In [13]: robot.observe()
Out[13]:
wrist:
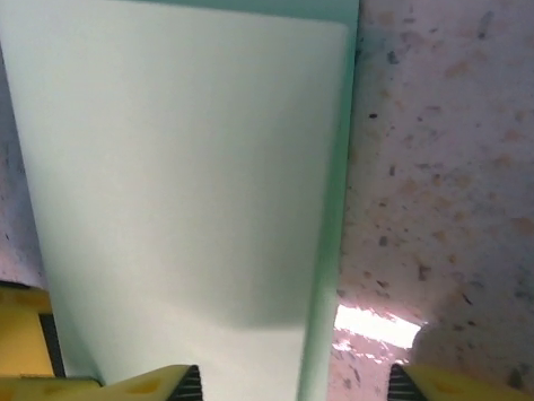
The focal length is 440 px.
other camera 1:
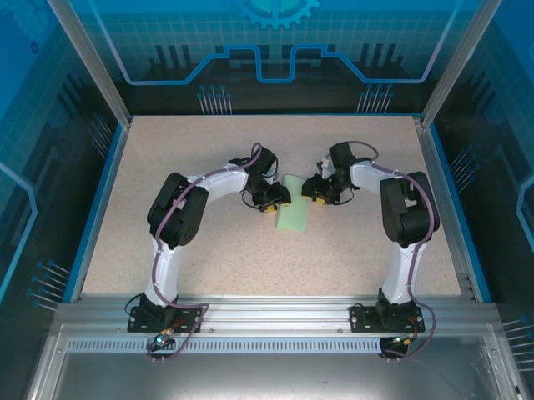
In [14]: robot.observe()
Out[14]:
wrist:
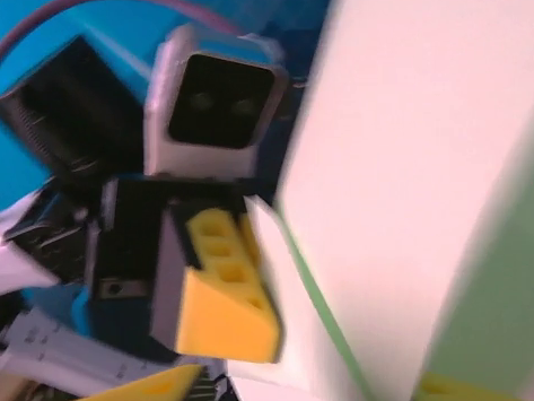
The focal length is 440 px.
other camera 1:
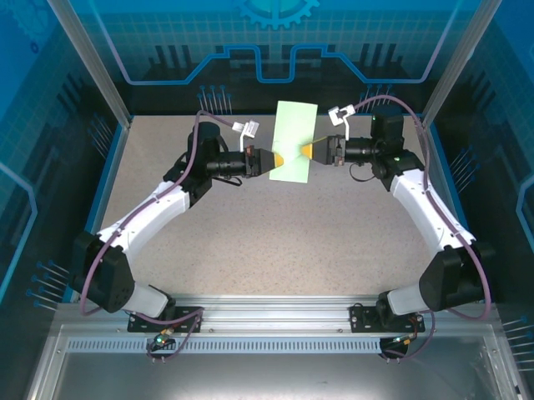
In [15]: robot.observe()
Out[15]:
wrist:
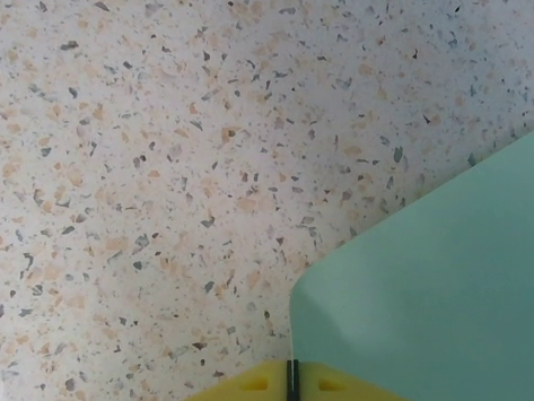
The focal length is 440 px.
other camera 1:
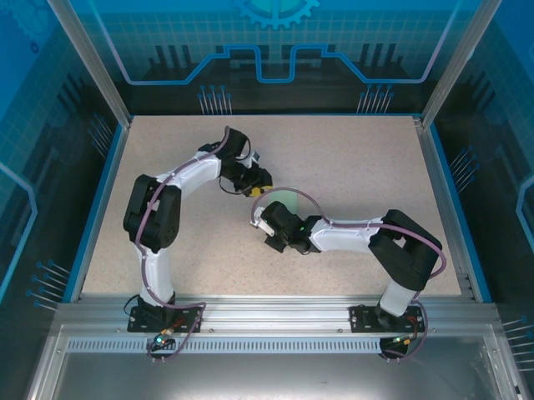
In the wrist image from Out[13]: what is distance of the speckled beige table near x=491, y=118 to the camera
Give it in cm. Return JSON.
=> {"estimate_cm": 7.1}
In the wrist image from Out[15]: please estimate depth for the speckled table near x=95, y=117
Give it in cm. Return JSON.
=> {"estimate_cm": 11.9}
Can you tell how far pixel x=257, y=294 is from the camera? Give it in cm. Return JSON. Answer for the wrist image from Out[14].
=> {"estimate_cm": 15.0}
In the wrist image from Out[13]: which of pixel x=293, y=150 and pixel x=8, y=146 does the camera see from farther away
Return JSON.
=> {"estimate": "pixel x=8, y=146"}
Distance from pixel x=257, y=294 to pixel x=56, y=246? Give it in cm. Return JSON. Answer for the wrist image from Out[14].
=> {"estimate_cm": 19.7}
